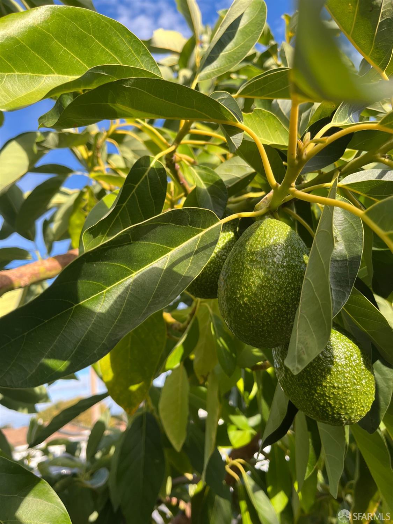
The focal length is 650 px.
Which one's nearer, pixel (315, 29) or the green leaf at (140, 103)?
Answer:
pixel (315, 29)
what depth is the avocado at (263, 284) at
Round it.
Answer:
19 inches
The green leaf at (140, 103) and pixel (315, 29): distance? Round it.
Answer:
8 inches
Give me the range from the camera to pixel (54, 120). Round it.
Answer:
20 inches
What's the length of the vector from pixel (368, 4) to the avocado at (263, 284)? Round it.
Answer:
9 inches
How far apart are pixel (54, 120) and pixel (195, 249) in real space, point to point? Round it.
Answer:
6 inches
